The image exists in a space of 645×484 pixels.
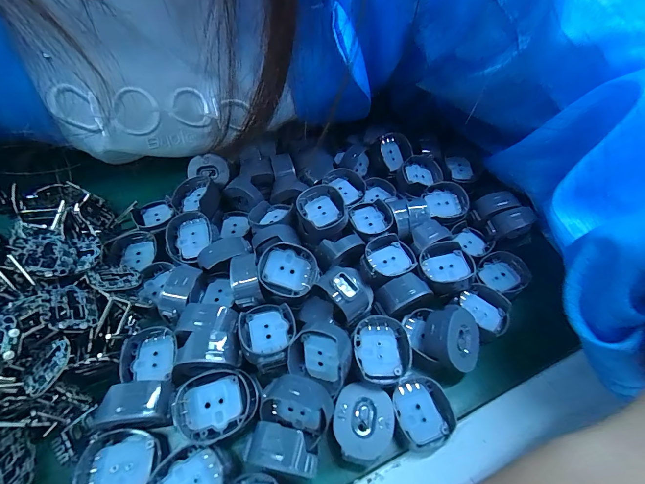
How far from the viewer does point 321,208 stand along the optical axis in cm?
17.4

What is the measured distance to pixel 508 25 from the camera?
0.505 feet

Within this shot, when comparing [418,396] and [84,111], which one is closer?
[418,396]

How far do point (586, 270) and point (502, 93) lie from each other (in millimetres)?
112

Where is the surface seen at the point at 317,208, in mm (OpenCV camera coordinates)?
(-3, -18, 175)

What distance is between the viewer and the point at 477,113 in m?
0.19

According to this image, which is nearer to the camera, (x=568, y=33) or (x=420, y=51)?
(x=568, y=33)

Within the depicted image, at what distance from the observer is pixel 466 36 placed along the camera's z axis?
0.17m

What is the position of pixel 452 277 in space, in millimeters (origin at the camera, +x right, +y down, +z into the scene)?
(68, 18, 164)

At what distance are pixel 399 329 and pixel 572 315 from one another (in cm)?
6.5

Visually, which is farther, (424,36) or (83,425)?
(424,36)

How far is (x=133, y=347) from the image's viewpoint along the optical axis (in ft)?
0.49

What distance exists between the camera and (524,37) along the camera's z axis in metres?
0.15

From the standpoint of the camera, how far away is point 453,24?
0.16 meters

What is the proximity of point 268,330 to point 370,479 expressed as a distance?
0.07 metres

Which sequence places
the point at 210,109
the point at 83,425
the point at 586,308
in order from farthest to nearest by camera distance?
the point at 210,109
the point at 83,425
the point at 586,308

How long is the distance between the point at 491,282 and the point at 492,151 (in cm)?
8.6

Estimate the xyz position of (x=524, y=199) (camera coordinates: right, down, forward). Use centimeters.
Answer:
(12.3, -2.6, 19.1)

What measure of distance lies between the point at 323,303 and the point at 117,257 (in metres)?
0.12

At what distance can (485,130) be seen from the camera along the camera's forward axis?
0.647 ft

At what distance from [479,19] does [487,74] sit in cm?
2.7

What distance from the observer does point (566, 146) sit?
0.532 feet

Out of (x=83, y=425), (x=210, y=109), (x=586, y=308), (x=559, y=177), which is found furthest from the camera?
(x=210, y=109)
